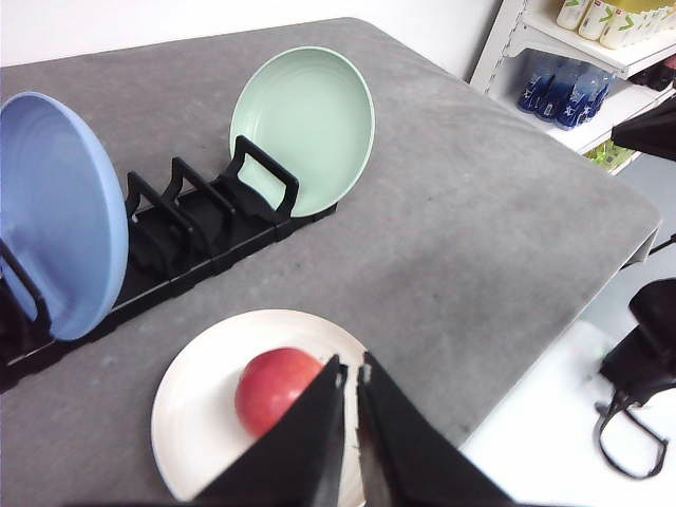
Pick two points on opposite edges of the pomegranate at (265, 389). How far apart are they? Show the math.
Actual size ≈ 7.3 cm
Endpoints: (240, 419), (300, 349)
Size in the image = √((300 − 240)² + (419 − 349)²) = 92 px
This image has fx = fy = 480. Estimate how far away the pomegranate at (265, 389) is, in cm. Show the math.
Depth = focal length × actual size ÷ size in the image = 480 × 7.3 ÷ 92 = 38.1 cm
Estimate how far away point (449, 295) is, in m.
0.58
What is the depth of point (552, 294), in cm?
62.7
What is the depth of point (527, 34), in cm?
154.7
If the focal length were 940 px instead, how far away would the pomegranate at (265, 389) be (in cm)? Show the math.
Depth = focal length × actual size ÷ size in the image = 940 × 7.3 ÷ 92 = 74.6 cm
